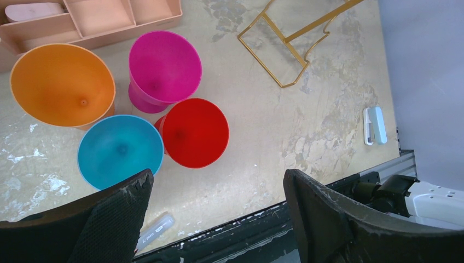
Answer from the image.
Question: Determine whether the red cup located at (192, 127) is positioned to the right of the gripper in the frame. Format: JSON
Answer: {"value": false}

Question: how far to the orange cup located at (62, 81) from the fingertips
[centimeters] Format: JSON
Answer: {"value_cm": 25}

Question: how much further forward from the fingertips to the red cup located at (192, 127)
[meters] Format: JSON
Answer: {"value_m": 0.16}

